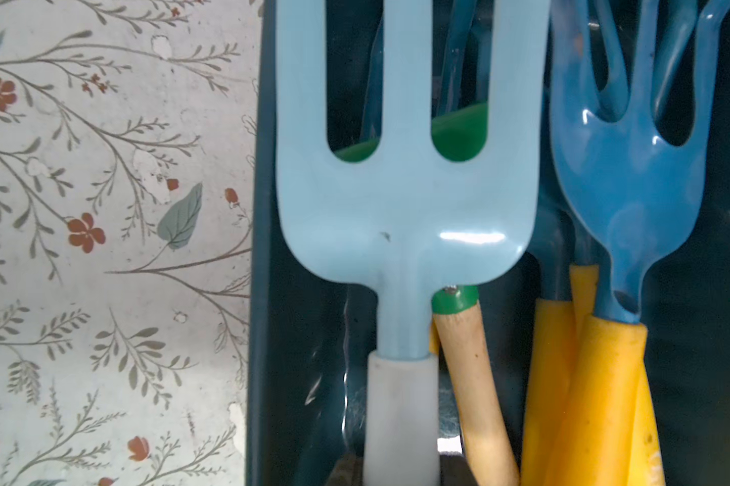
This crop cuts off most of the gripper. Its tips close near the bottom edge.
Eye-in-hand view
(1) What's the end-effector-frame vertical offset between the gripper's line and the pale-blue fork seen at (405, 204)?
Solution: 2.6 in up.
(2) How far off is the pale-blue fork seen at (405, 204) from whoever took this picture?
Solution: 3.2 in.
